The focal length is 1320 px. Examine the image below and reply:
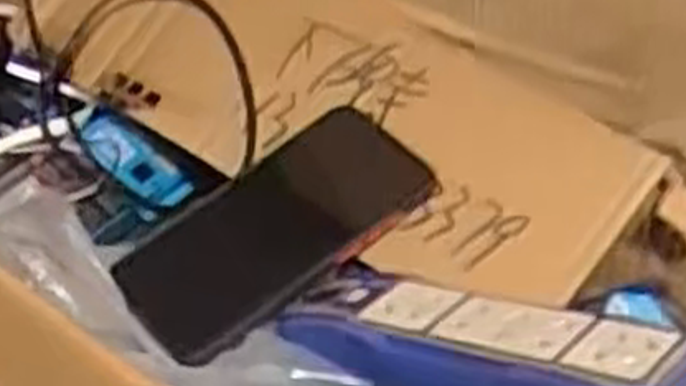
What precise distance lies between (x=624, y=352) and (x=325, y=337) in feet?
0.463

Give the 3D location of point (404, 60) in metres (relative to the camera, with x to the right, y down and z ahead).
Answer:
(0.033, -0.070, 0.704)

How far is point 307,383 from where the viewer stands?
23.80 inches

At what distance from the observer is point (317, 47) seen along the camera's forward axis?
72.9 centimetres

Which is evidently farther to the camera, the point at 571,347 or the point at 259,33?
the point at 259,33

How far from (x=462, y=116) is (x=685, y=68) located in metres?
0.121

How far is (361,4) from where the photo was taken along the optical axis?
73.2 cm

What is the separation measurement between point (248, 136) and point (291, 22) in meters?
0.076

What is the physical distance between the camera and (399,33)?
71.5 cm

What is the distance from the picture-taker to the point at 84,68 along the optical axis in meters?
0.764

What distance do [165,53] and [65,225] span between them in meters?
0.163

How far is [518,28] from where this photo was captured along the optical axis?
0.673 meters

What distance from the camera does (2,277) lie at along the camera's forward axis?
588 millimetres

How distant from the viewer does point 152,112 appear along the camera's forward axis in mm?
727

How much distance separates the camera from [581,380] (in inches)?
21.02

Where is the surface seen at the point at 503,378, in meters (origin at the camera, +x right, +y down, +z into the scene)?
(0.068, 0.078, 0.553)

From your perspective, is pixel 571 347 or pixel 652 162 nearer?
pixel 571 347

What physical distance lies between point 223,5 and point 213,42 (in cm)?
2.4

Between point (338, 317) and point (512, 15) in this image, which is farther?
point (512, 15)

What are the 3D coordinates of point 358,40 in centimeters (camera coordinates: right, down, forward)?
(0.8, -8.3, 72.1)

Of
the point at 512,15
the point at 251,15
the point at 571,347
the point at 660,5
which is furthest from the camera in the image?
the point at 251,15

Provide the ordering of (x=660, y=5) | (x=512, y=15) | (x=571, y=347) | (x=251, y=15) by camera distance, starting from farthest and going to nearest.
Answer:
(x=251, y=15) > (x=512, y=15) > (x=660, y=5) > (x=571, y=347)

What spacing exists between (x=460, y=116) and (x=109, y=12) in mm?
229
